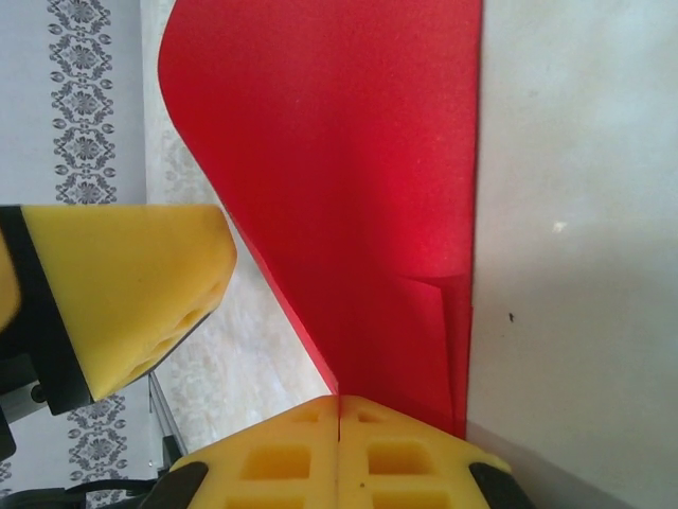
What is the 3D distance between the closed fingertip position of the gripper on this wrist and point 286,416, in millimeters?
18

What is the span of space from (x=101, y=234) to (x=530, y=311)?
0.103 metres

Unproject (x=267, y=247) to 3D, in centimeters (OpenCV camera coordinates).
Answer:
(-1.9, -0.3, 11.0)

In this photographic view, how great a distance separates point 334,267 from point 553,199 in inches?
2.01

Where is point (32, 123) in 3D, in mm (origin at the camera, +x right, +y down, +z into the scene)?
(-380, -167, 509)

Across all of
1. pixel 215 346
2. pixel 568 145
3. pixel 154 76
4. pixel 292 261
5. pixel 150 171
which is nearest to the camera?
pixel 568 145

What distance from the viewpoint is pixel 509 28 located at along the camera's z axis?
0.067 meters

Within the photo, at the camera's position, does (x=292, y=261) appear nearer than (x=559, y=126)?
No

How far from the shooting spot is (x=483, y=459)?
0.063 meters

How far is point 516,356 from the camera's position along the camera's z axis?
68mm

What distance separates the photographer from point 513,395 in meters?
0.069

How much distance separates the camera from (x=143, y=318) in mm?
113

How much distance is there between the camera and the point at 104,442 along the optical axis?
1.879ft

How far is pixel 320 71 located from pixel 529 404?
0.270 feet

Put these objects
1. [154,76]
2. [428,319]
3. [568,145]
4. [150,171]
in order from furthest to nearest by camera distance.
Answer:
[150,171]
[154,76]
[428,319]
[568,145]

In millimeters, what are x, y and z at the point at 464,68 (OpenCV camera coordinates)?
(23, -34, 75)

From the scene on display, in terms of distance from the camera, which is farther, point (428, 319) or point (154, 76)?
point (154, 76)

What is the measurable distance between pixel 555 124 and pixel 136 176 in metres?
0.593

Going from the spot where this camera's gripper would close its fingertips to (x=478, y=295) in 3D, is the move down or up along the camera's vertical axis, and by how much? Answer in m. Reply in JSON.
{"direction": "up", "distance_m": 0.029}

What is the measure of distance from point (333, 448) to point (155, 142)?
1.452 ft

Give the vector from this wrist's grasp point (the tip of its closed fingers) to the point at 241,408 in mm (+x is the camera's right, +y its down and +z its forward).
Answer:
(-48, 37, 107)

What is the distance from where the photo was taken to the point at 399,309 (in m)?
0.088

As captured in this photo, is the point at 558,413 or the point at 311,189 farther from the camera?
the point at 311,189

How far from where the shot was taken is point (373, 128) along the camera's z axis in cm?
9.0

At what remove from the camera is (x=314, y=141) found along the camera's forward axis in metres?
0.100

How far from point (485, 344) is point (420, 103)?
0.156 ft

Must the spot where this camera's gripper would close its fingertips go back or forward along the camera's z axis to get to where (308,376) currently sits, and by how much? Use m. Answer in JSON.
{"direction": "forward", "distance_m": 0.041}
